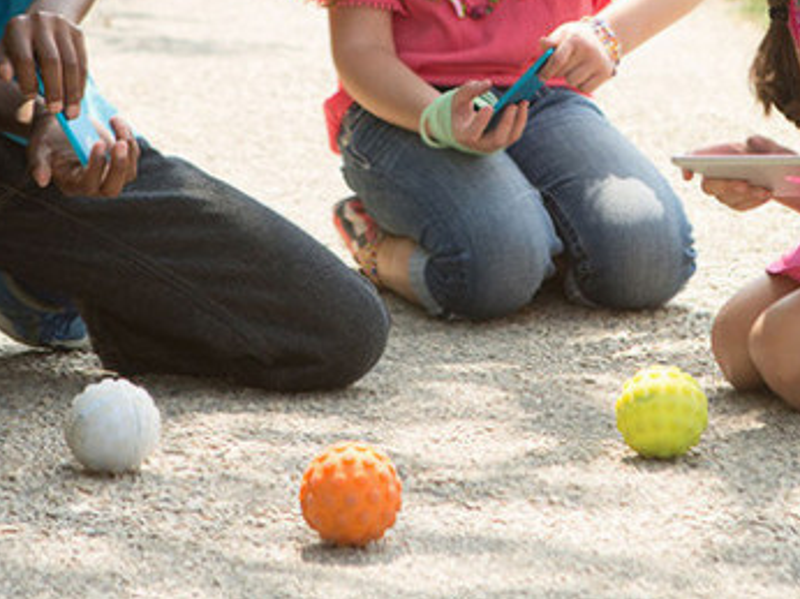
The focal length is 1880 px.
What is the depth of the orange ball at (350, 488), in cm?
235.0
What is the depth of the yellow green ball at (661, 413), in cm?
266.2
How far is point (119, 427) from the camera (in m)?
2.607
